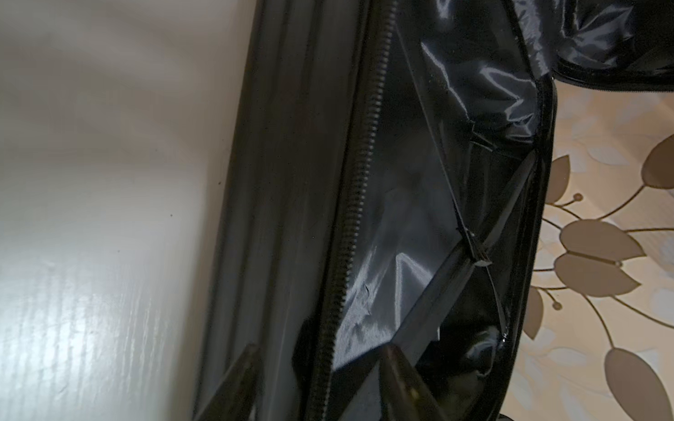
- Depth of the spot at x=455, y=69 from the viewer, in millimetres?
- ~308mm
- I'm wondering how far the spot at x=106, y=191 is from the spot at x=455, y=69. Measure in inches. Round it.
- ~12in
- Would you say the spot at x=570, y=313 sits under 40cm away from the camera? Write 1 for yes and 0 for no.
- 0
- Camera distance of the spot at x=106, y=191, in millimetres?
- ~126mm
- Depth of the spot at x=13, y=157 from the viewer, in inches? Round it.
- ~4in
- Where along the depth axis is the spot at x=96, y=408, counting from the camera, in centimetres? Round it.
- ~14cm
